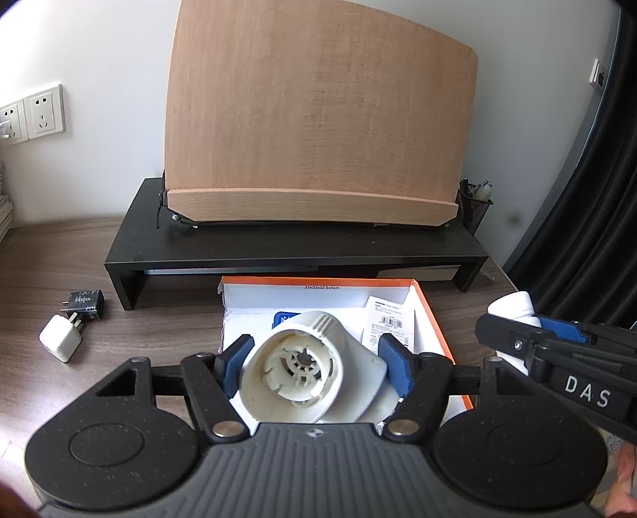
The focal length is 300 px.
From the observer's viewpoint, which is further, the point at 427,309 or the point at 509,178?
the point at 509,178

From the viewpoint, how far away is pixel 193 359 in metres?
0.10

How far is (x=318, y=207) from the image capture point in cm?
33.7

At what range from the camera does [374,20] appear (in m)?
0.25

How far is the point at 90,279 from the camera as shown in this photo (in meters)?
0.32

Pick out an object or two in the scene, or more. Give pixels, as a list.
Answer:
- blue packet (284, 316)

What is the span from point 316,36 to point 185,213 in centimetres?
24.5

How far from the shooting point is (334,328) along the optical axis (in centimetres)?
11.7

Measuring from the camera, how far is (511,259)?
2.539 ft

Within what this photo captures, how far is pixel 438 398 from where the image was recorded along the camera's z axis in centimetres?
7.2

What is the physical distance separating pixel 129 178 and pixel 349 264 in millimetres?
374

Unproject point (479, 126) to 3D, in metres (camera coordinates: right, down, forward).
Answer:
(0.315, -0.282, 0.463)

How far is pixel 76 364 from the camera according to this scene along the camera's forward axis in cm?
23.1

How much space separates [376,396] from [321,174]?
10.83 inches

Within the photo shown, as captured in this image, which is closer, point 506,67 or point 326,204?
point 326,204

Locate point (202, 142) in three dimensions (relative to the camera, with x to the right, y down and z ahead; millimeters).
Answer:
(-123, -139, 279)

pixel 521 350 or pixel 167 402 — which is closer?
pixel 521 350

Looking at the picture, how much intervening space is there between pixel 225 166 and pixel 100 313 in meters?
0.23
